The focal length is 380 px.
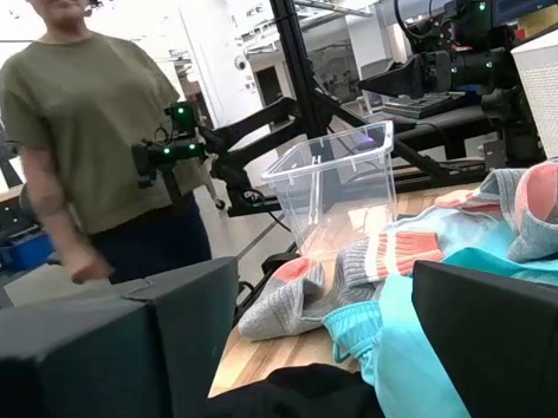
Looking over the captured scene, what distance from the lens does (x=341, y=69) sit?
4914 millimetres

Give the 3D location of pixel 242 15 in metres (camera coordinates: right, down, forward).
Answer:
(-0.458, -2.477, 4.938)

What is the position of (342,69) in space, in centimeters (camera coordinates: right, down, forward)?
(81.4, -179.5, 491.1)

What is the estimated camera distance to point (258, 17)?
15.998ft

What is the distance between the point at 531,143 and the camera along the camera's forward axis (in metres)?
0.64

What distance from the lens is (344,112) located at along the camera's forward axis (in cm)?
76.0

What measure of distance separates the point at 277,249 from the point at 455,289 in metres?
2.96

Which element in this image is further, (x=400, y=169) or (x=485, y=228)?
(x=400, y=169)

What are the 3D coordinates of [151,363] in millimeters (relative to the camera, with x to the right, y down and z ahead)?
(-20, 25, 62)

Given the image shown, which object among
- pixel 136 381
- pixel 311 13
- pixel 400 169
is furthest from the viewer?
pixel 311 13

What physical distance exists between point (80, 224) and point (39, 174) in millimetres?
162

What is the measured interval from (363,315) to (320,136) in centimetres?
50.8

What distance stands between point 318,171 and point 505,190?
0.24 meters

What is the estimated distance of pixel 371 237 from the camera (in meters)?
0.43

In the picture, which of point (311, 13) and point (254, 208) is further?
point (311, 13)

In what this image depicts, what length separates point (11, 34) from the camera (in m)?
4.47

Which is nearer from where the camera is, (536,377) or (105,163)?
(536,377)

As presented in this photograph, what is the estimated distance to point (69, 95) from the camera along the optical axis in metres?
0.96

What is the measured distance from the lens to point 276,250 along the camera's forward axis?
3.00 m

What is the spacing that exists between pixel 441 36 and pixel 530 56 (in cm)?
13.6

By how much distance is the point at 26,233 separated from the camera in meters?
2.87

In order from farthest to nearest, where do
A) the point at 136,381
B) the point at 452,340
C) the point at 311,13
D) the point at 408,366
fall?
the point at 311,13 > the point at 408,366 > the point at 452,340 > the point at 136,381

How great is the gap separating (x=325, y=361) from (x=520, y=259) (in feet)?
0.65
